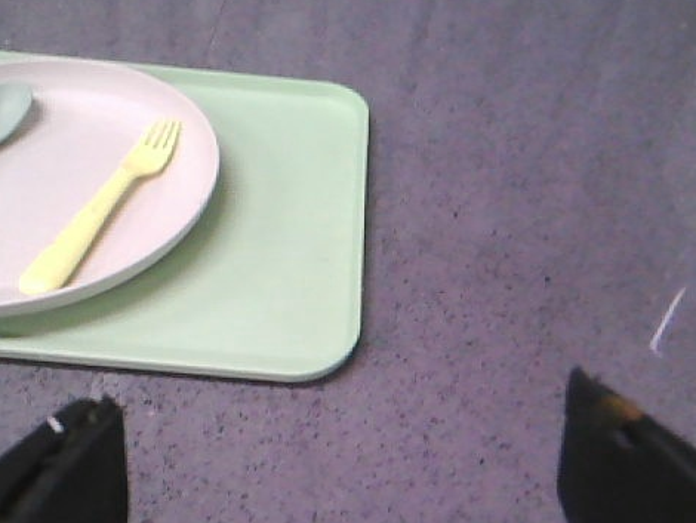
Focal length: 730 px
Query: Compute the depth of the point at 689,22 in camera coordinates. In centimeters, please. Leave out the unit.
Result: 65.8
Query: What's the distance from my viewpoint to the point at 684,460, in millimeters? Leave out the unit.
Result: 89
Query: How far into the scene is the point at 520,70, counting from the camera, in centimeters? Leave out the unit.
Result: 58.0
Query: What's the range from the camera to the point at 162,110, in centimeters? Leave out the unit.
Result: 49.3
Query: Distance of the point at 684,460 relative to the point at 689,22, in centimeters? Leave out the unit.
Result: 66.9
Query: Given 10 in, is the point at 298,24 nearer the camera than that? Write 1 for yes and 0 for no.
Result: 0
